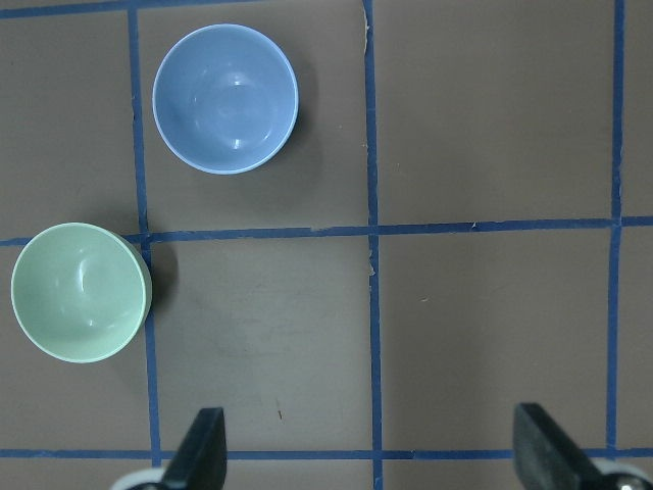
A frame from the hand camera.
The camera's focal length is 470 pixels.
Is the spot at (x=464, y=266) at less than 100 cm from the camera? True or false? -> True
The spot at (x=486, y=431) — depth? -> Approximately 49.1 cm
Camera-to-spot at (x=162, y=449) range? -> Approximately 51.4 cm
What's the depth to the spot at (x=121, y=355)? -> Approximately 51.0 cm
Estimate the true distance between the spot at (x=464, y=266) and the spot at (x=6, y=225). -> Approximately 48.8 cm
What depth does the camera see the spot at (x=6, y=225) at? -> Approximately 50.8 cm
